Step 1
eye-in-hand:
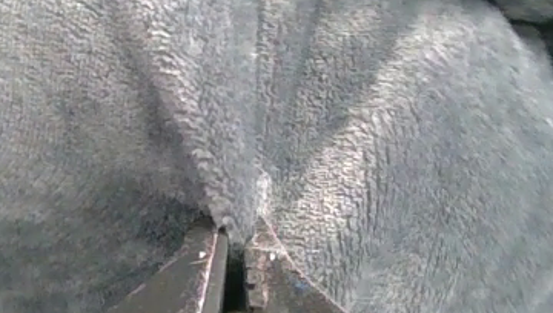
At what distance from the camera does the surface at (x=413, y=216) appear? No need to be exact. 14 cm
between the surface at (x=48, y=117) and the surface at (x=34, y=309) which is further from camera the surface at (x=34, y=309)
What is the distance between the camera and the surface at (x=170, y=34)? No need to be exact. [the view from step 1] 11 cm
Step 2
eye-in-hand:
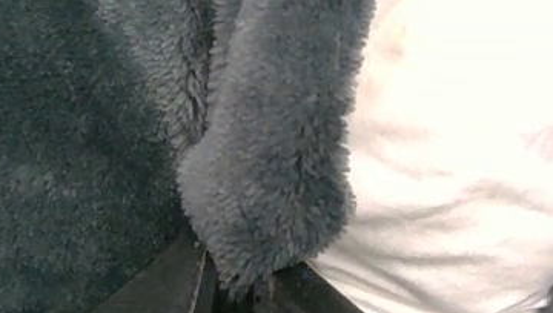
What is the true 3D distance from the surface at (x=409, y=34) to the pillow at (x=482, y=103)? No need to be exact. 2 cm
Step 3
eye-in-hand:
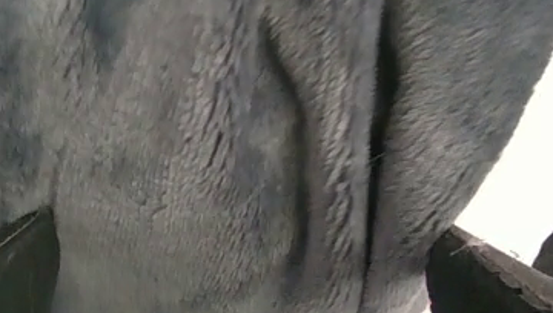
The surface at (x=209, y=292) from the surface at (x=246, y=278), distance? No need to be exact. 1 cm
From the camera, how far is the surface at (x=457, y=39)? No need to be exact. 12 cm
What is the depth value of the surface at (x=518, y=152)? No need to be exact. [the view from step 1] 14 cm
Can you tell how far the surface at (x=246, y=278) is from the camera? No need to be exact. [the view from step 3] 14 cm
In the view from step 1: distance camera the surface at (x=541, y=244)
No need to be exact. 15 cm
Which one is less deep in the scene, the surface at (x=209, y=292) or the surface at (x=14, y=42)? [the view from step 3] the surface at (x=14, y=42)
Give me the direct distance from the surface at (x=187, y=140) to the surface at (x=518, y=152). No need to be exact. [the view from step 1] 7 cm
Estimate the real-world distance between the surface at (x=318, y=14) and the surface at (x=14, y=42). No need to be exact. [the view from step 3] 6 cm
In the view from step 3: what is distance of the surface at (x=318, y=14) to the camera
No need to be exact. 12 cm
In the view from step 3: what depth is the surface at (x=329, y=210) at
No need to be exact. 13 cm
